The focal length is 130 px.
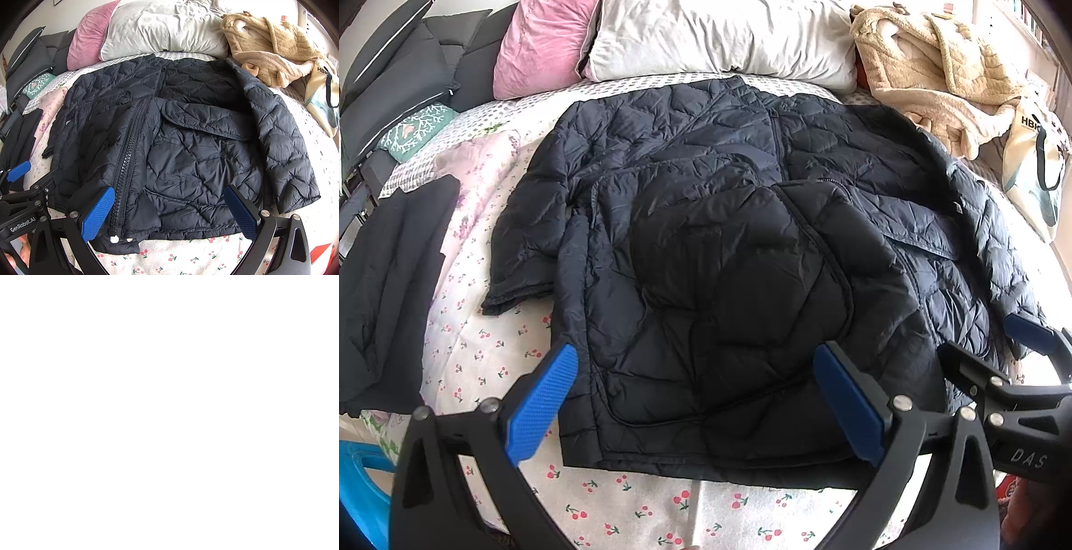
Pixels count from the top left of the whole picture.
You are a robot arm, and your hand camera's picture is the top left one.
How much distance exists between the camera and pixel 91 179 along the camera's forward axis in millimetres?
115

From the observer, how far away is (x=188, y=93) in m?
0.316

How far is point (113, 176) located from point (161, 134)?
127mm

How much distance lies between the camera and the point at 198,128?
0.735 feet

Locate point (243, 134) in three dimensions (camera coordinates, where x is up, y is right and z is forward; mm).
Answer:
(24, 139, 218)

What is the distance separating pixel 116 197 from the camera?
11.3cm

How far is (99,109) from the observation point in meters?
0.302

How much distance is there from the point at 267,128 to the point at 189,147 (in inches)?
6.18

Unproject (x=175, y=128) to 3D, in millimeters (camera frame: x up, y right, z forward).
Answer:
(35, 10, 235)

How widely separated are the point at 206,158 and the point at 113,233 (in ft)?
0.557

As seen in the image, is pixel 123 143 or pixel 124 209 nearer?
pixel 124 209

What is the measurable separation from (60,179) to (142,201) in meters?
0.230

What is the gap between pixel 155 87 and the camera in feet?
1.223

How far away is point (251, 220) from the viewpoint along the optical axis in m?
0.060

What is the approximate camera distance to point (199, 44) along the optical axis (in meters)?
0.577

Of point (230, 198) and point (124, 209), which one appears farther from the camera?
point (124, 209)

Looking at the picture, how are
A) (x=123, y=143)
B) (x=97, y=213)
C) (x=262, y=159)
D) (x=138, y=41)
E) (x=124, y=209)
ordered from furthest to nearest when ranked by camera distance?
(x=138, y=41) > (x=262, y=159) > (x=123, y=143) > (x=124, y=209) > (x=97, y=213)
